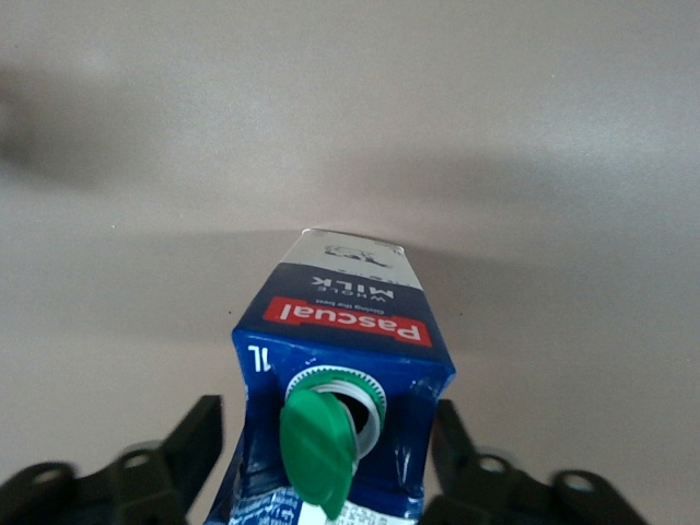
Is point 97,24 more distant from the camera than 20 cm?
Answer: yes
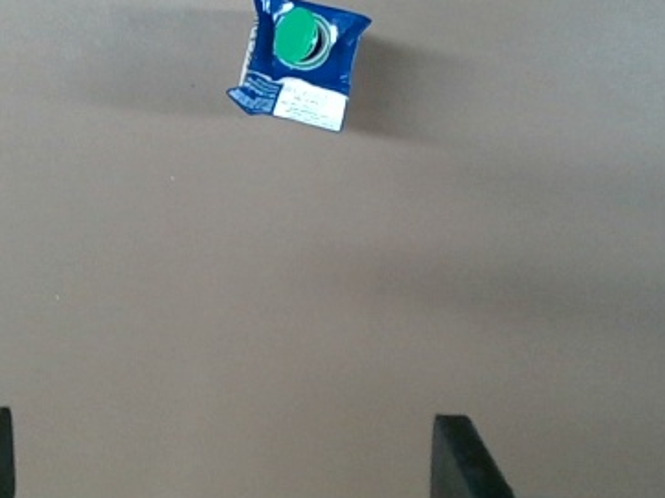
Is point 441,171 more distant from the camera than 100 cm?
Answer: no
